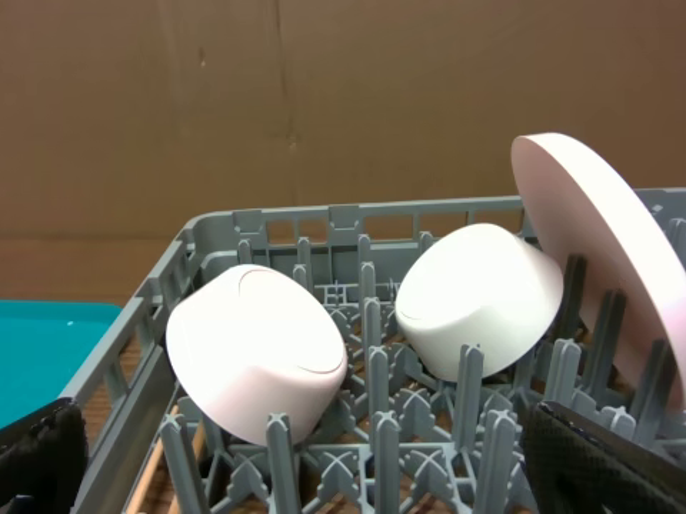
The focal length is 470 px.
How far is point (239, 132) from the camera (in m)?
0.59
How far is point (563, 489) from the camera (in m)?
0.08
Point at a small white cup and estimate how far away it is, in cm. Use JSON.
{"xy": [478, 300], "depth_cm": 28.2}
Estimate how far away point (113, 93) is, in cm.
59.7
